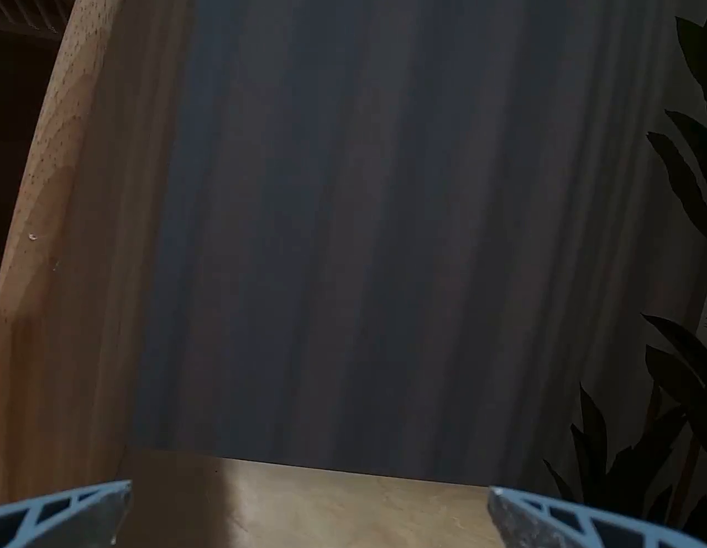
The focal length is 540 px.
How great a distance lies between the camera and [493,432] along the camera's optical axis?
1153mm

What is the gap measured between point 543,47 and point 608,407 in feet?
2.609

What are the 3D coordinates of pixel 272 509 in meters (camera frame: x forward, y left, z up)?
(0.415, 0.065, -0.190)

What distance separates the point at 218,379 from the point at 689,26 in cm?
107.3

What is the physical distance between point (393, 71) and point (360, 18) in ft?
0.381

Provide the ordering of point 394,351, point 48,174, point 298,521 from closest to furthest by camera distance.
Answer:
point 48,174 < point 298,521 < point 394,351

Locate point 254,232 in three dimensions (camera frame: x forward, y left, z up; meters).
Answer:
(1.012, 0.184, 0.081)

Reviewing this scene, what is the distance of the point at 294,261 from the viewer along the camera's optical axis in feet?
3.386

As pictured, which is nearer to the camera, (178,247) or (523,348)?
(178,247)

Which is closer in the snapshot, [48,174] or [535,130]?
[48,174]

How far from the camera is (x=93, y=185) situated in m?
0.162

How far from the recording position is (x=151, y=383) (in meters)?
0.979

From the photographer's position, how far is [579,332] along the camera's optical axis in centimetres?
117.7

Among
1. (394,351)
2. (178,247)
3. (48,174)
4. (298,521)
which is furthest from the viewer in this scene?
(394,351)

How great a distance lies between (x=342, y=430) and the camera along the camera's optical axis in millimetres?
1077

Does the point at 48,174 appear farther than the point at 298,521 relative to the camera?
No

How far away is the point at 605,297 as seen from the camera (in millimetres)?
1185

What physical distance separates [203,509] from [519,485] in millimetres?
978

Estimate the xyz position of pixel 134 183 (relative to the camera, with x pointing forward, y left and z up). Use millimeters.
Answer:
(238, 98, 42)

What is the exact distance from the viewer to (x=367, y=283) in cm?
106.5

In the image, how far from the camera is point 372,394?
3.558ft

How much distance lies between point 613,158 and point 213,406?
98.2cm

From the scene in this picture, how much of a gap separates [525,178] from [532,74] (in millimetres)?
211
